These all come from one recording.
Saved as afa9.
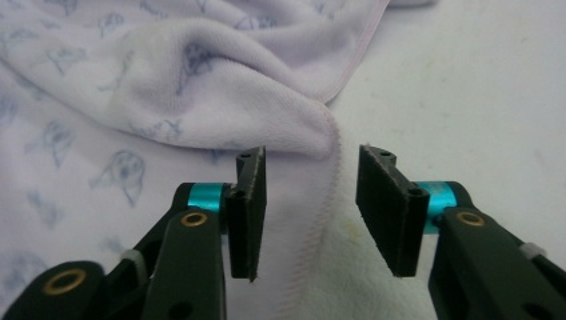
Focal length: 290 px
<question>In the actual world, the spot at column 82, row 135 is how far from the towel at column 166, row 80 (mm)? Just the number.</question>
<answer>63</answer>
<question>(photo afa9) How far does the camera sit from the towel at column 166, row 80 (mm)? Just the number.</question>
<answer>134</answer>
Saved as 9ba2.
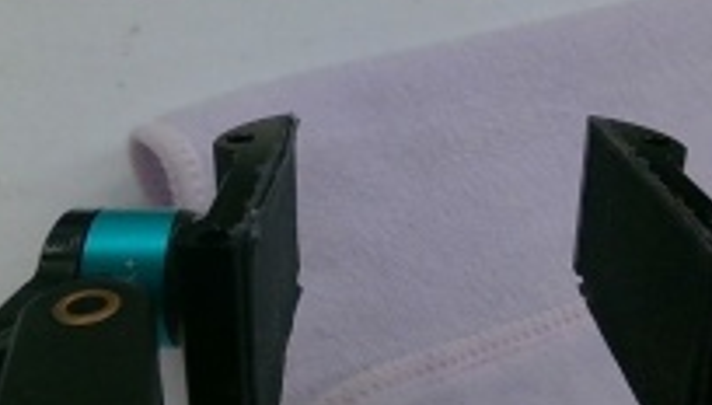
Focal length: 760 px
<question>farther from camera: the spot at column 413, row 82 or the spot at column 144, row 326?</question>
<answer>spot at column 413, row 82</answer>
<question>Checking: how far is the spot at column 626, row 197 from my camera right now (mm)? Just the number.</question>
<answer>91</answer>
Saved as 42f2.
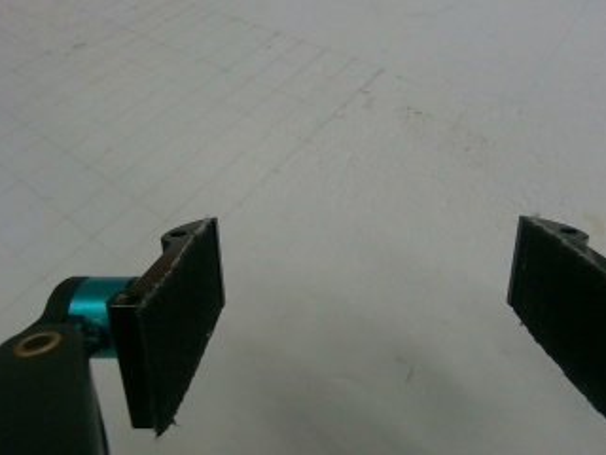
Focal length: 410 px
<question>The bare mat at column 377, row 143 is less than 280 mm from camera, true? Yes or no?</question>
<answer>Yes.</answer>
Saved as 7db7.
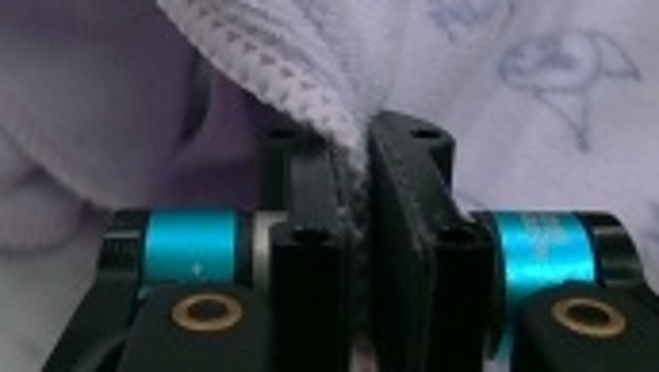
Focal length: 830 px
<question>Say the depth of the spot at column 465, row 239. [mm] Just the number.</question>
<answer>81</answer>
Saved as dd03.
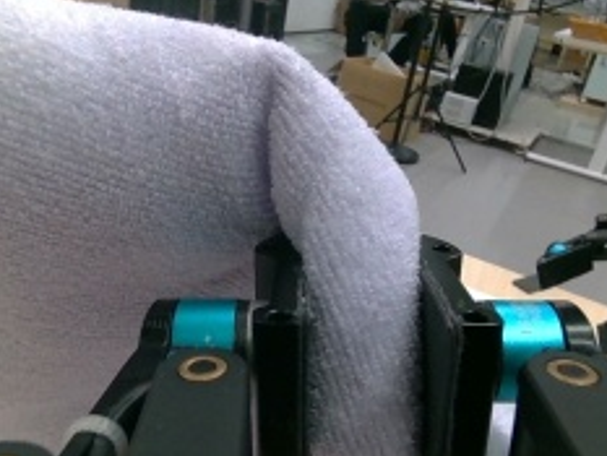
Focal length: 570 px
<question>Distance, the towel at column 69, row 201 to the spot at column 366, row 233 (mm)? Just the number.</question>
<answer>49</answer>
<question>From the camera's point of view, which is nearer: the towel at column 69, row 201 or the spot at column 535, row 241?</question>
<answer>towel at column 69, row 201</answer>
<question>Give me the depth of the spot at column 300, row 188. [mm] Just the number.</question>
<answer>91</answer>
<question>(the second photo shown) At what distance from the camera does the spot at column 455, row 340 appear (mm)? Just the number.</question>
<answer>166</answer>
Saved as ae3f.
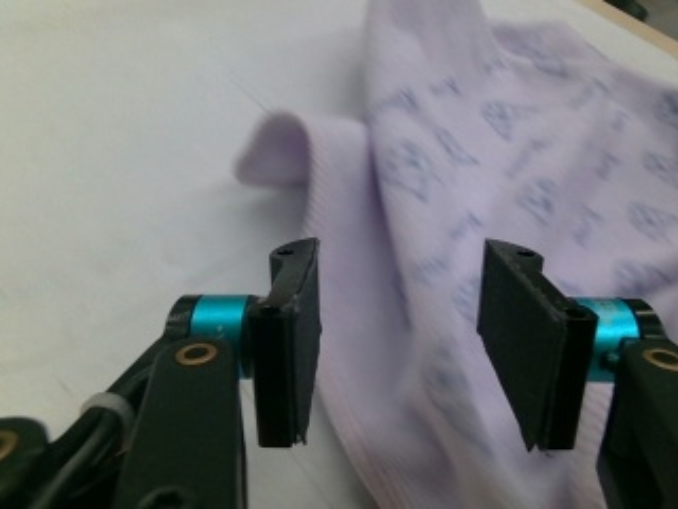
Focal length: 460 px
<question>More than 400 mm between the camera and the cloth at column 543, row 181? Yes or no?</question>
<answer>No.</answer>
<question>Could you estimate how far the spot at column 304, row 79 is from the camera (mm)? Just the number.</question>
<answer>237</answer>
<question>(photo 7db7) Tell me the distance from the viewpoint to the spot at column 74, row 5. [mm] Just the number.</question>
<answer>139</answer>
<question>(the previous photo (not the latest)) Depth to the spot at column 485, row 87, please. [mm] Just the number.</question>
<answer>3319</answer>
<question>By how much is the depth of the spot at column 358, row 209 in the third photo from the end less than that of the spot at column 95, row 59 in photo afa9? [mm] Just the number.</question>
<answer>76</answer>
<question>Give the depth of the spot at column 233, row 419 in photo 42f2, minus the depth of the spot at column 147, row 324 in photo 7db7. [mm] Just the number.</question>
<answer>56</answer>
